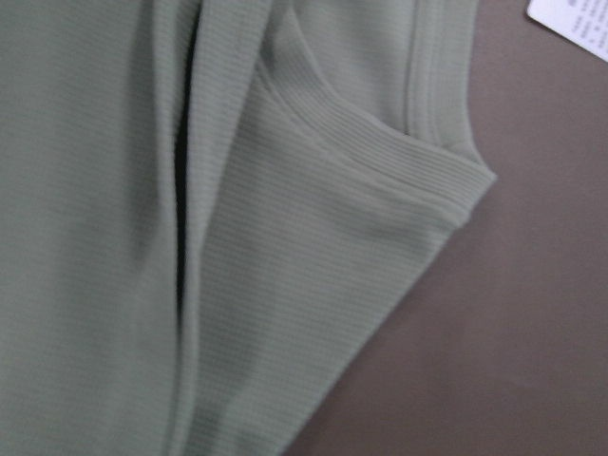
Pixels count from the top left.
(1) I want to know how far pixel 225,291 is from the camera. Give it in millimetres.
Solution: 159 mm
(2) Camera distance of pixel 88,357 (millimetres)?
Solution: 151 mm
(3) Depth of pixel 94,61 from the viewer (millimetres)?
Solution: 157 mm
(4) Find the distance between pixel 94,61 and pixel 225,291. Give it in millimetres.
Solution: 95 mm
